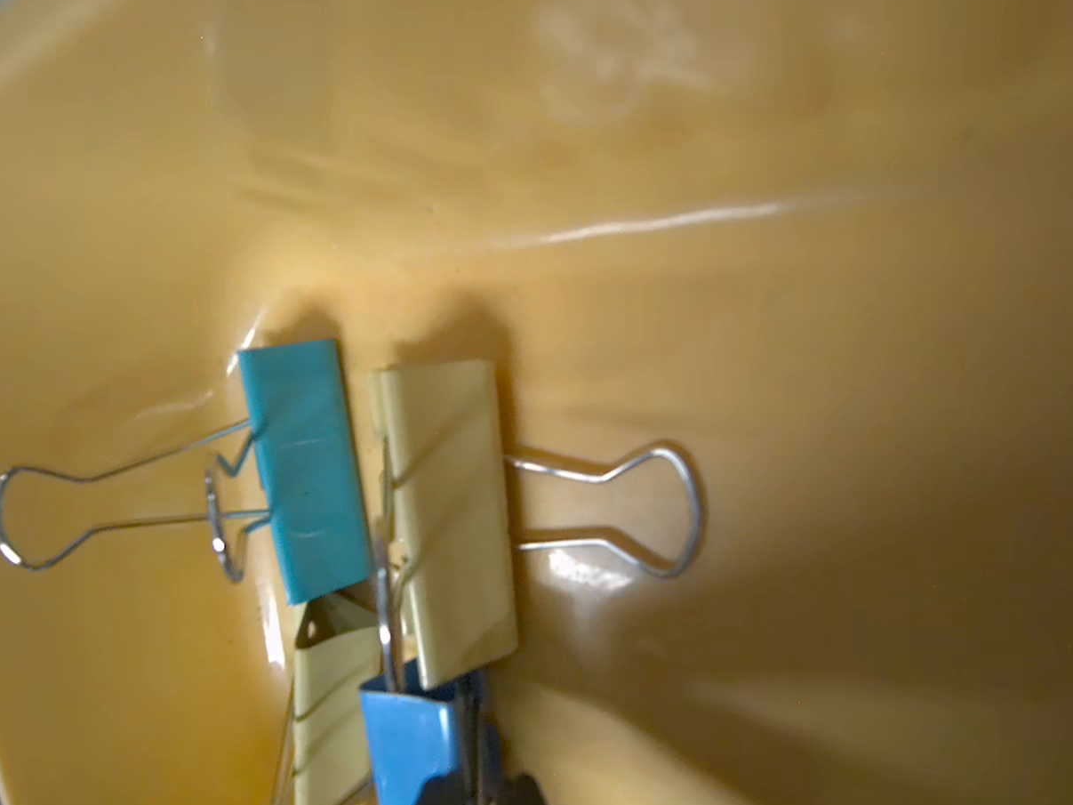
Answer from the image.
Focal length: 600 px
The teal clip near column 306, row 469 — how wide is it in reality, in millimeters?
about 19 millimeters
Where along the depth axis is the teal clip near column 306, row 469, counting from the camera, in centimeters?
about 12.1 centimeters
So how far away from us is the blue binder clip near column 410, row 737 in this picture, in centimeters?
about 10.5 centimeters
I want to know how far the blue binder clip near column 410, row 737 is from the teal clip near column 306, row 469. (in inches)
about 2.1 inches
